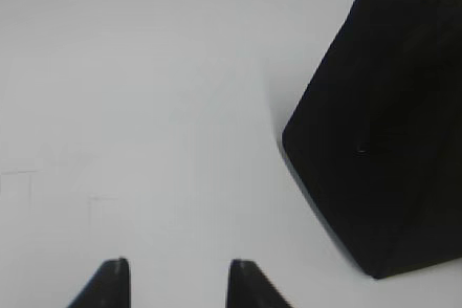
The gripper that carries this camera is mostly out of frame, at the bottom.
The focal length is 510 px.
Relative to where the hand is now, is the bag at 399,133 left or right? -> right
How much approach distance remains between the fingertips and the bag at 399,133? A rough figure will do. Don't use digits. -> nineteen centimetres
